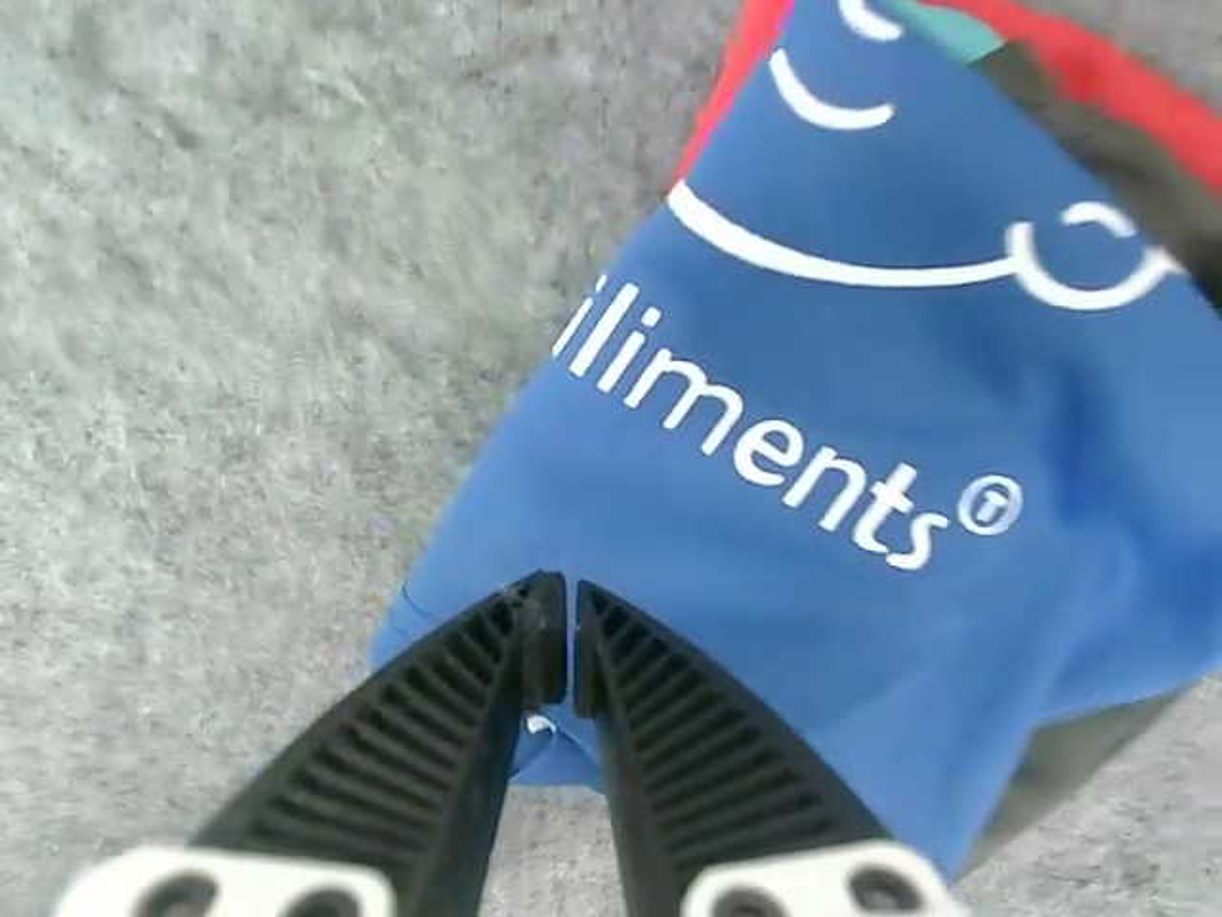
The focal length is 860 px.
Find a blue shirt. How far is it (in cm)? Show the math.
Position in the image: (875, 419)
Edge pixels: (581, 305), (1157, 691)
Apparent size = √((1157 - 581)² + (691 - 305)²) = 693 px
Actual size ≈ 13.9 cm
Distance = focal length × actual size / apparent size = 860 × 13.9 / 693 = 17.2 cm
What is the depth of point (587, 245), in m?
0.216
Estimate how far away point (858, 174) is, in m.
0.139
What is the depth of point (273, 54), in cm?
19.9
